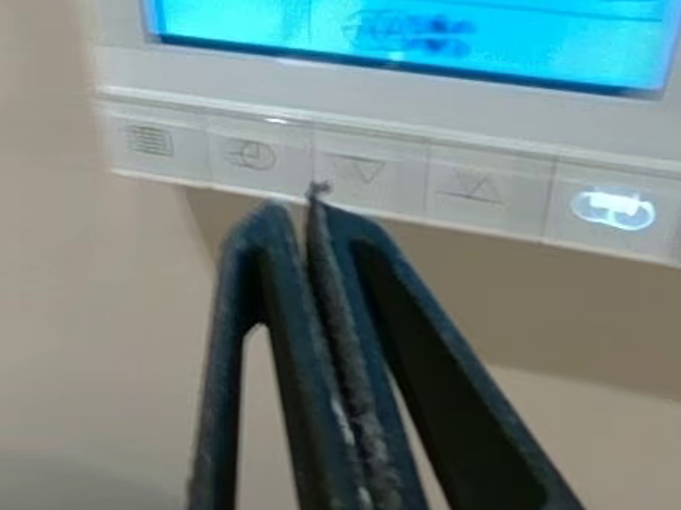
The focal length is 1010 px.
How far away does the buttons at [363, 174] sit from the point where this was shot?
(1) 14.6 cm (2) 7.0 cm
1
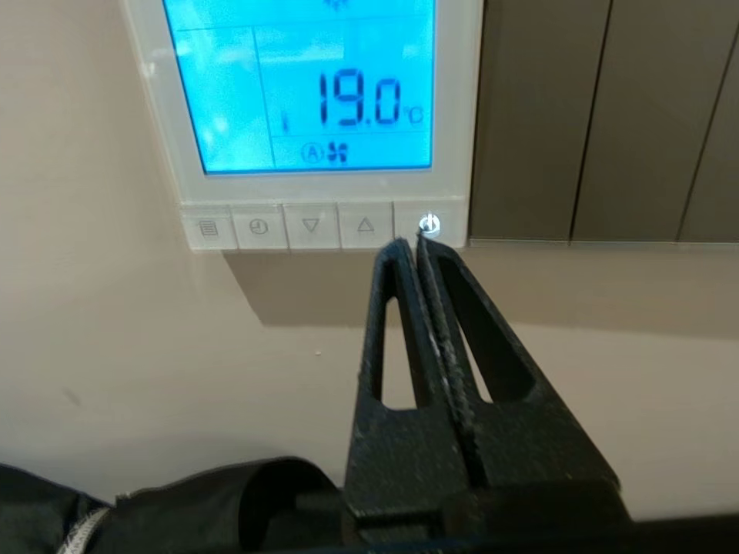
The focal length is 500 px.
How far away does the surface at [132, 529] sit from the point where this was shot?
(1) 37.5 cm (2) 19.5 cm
2
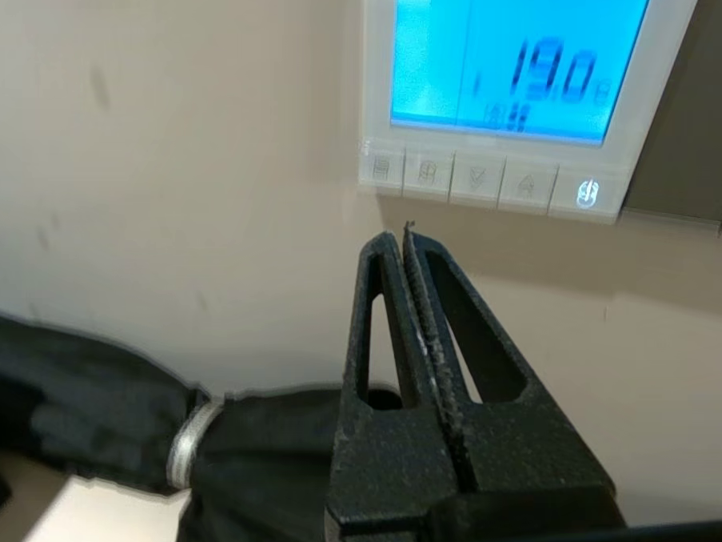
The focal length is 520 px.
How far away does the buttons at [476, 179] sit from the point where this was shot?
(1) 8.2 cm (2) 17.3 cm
2
